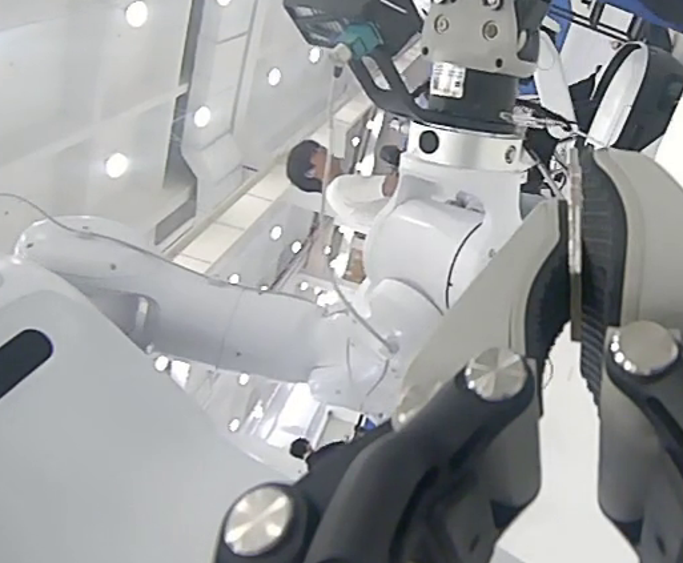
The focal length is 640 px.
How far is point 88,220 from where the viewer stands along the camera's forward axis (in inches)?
28.49

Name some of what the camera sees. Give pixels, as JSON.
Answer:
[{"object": "key", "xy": [577, 232]}]

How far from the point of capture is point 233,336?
696 mm

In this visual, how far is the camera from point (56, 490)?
1.472ft

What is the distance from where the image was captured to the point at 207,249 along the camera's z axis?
6138 millimetres

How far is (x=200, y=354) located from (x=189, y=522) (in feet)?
0.799

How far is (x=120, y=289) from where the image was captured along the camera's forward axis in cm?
68.9

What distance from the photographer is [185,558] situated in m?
0.469

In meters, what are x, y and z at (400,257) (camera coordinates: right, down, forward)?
(0.037, -0.016, 0.412)

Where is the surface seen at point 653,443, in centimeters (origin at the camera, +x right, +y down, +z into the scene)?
(3.9, 2.1, 7.6)

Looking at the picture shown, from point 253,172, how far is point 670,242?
21.428ft

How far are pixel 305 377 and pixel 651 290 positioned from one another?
2.032 feet

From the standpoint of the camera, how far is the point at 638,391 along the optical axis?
77 mm

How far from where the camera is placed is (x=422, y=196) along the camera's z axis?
424 millimetres
